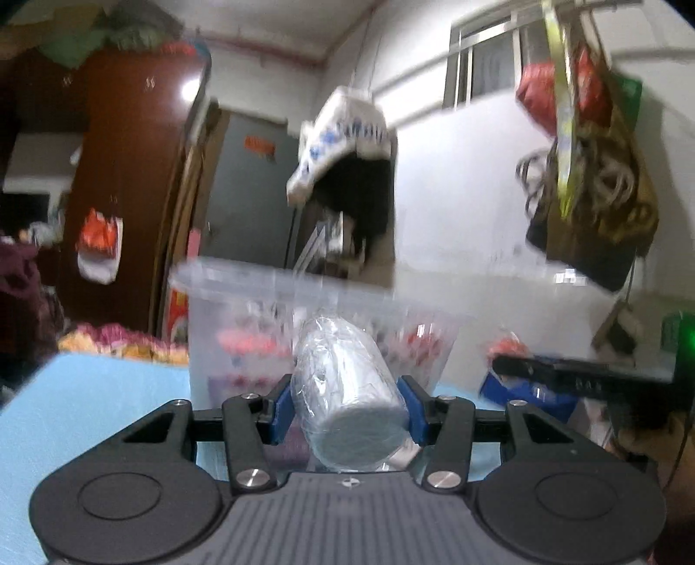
Point column 384, row 307 has a depth from the camera of 0.253 metres.
Straight-line distance, point column 442, row 295 to point column 384, row 307: 0.888 metres.
Point column 563, row 219 is at a depth of 0.490 metres.
In terms of distance to the camera, between point column 462, row 465 and point column 442, row 295 the larger belongs to point column 442, row 295.
As far as I can tell, point column 265, row 324 is 0.222 metres from the camera.
